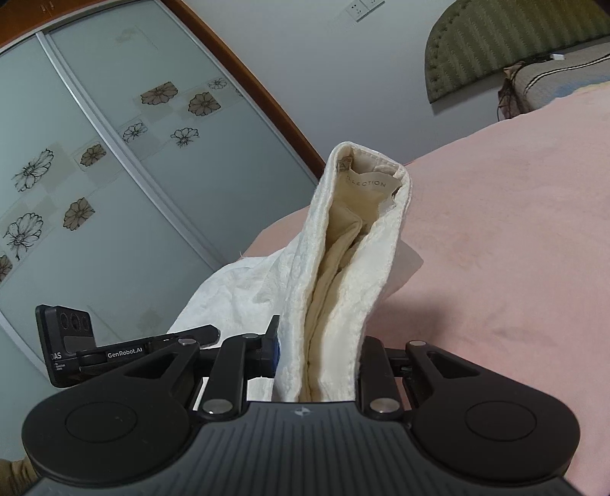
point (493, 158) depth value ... 30.9 cm.
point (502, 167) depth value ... 28.3 cm.
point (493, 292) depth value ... 18.7 cm.
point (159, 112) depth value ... 104.8 cm.
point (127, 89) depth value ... 94.0 cm.
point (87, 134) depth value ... 81.0 cm.
